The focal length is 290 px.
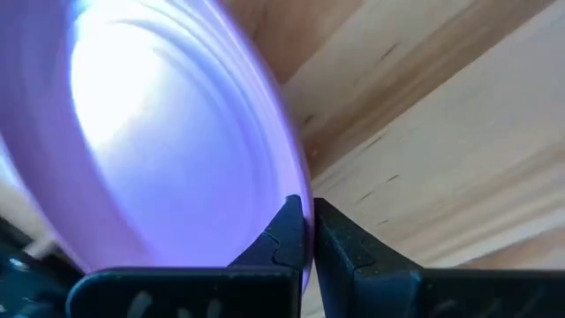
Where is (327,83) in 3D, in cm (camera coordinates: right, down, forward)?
(1.9, -3.4, 12.3)

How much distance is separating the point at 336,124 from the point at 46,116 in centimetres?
16.3

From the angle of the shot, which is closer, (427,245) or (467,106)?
(467,106)

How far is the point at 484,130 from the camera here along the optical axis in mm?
117

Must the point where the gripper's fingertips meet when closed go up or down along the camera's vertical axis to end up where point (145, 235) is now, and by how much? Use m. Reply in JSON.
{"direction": "down", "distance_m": 0.029}

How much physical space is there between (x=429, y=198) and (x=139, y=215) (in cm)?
16.8

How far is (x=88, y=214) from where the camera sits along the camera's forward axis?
0.18 m

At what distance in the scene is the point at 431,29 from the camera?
0.342ft

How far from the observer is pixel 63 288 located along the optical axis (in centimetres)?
23.6

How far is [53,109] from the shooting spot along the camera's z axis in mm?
160

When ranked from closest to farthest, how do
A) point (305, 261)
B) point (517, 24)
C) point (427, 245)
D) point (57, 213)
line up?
point (305, 261)
point (517, 24)
point (427, 245)
point (57, 213)

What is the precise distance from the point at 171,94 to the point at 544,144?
160 millimetres

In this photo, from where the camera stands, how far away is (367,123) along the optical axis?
0.417 ft

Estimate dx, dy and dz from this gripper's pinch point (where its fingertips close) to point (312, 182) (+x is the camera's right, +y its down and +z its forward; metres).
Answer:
(0.005, -0.008, 0.040)

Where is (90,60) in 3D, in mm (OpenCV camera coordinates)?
(-96, -50, 140)

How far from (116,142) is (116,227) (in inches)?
2.41

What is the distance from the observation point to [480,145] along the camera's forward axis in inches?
4.72

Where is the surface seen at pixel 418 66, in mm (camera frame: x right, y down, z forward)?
(52, -37, 111)

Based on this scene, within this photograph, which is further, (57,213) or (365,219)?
(57,213)

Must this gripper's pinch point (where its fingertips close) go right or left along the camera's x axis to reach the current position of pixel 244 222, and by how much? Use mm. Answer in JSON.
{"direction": "left", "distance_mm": 30}

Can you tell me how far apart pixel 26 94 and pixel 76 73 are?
34 mm

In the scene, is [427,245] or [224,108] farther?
[427,245]

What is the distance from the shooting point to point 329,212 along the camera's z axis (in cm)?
9.1

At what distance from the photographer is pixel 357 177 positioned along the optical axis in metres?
0.14

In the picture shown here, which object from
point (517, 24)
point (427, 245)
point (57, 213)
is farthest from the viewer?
point (57, 213)

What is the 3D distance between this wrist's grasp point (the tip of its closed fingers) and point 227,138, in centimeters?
5.1
